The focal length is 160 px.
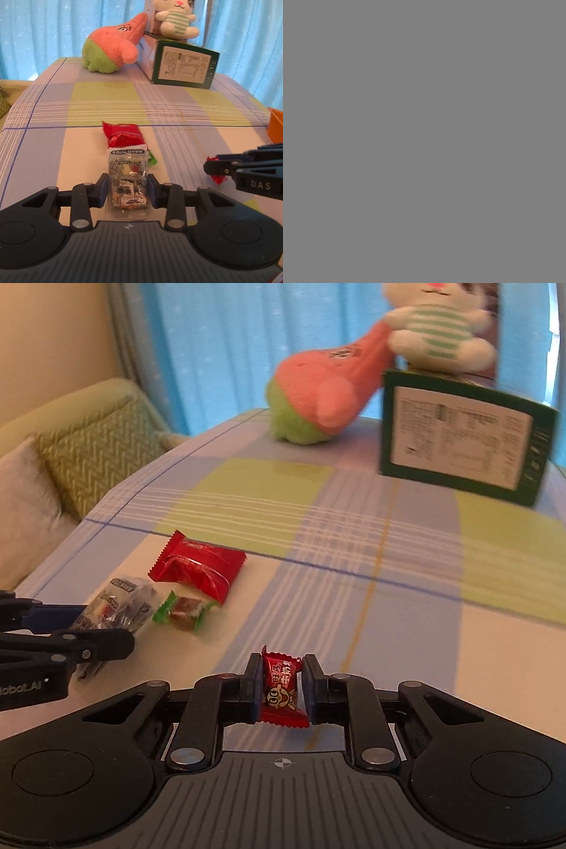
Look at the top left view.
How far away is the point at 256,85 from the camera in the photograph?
0.726 meters

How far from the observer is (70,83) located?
1.204 feet

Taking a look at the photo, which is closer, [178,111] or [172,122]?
[172,122]

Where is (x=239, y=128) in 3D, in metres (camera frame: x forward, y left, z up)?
(0.343, -0.237, 0.029)

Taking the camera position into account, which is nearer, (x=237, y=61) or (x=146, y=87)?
(x=146, y=87)

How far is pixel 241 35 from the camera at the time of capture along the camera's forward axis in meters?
0.558

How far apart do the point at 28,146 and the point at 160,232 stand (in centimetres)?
24.1

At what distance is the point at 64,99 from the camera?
0.311 metres

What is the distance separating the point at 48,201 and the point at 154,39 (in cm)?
42.4

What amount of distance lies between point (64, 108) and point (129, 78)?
215 millimetres

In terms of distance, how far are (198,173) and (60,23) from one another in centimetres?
87.6

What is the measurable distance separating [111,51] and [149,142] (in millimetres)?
284

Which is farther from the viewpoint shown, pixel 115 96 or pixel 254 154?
pixel 115 96

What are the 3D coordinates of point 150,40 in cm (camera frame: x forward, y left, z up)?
(39.5, -2.9, 28.5)

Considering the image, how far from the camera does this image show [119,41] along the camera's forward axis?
0.380 metres

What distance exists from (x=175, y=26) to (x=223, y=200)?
1.401 feet

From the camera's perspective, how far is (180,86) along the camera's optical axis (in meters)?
0.442

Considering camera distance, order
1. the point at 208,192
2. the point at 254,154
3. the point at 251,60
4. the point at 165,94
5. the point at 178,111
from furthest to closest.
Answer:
the point at 251,60, the point at 165,94, the point at 178,111, the point at 254,154, the point at 208,192

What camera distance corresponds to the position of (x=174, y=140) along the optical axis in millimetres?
276

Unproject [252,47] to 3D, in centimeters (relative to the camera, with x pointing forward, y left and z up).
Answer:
(60.1, -60.4, 48.6)

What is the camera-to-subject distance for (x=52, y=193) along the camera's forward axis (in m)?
0.080

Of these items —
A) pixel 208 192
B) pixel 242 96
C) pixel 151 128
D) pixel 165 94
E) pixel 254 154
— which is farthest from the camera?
pixel 242 96

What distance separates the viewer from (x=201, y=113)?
1.159 ft
